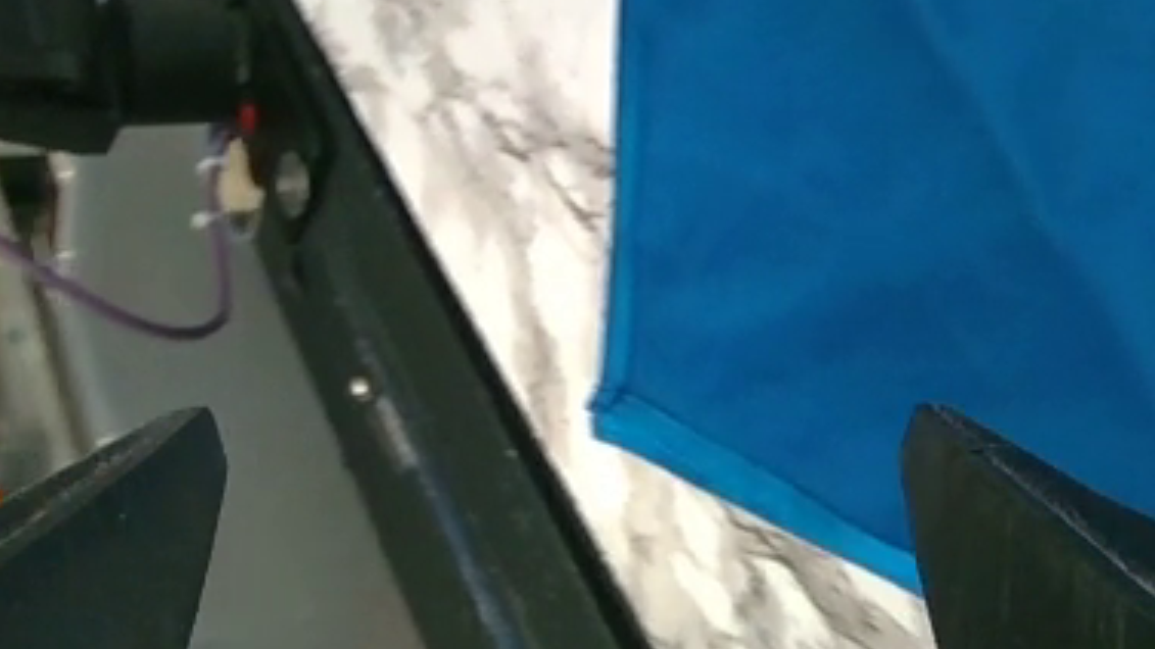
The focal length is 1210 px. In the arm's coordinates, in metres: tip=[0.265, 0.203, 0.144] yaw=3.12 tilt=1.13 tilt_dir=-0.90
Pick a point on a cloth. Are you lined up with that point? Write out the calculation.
Cloth: at (1098, 84)
Going straight down, the gripper lands at: (1118, 335)
Gap right in the image: about -0.004 m
Gap up in the image: about 0.046 m
Image right, in the arm's axes = (cos(yaw), sin(yaw)) = (cos(3.12), sin(3.12)) = (-1.000, 0.022)
Image up, in the arm's axes = (-sin(yaw), cos(yaw)) = (-0.022, -1.000)
Move = gap right * image right + gap up * image up = -0.004 * (-1.000, 0.022) + 0.046 * (-0.022, -1.000) = (0.003, -0.046) m
New position = tip + move = (0.265, 0.203) + (0.003, -0.046) = (0.268, 0.157) m
Length of the move = sqrt(0.003^2 + (-0.046)^2) = 0.046 m
Lined up (within 0.02 m)? 0.046 >= 0.02, so no
